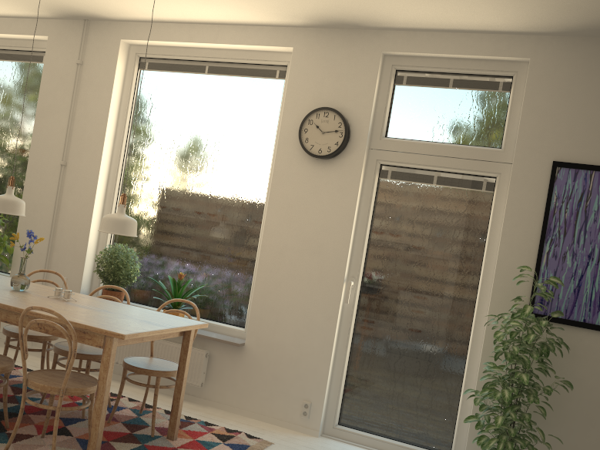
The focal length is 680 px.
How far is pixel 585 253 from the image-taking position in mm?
4291

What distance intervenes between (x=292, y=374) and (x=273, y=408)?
29 centimetres

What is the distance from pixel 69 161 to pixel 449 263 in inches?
128

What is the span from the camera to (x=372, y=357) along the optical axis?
483cm

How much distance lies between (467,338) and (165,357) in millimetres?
2230

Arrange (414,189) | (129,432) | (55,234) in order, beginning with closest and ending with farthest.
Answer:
1. (129,432)
2. (414,189)
3. (55,234)

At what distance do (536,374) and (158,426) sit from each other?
93.1 inches

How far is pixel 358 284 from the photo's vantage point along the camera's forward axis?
4.88m

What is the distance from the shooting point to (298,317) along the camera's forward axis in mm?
4920

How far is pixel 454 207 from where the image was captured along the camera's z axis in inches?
185

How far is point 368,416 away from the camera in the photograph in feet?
15.8

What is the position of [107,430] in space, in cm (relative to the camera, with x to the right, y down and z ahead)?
(-119, 127, 414)

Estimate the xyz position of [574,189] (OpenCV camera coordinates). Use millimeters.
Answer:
(1698, -217, 4339)

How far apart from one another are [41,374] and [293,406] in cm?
192

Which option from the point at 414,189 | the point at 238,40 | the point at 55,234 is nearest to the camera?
the point at 414,189

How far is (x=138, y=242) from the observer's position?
222 inches

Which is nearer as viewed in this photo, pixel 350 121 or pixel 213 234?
pixel 350 121

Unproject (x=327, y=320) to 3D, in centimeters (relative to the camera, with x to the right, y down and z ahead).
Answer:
(19, 68, 484)

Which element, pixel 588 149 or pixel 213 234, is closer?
pixel 588 149

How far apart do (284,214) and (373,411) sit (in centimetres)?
153

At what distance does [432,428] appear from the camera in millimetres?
4660

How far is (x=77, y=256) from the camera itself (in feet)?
18.5

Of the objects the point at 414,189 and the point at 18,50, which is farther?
the point at 18,50
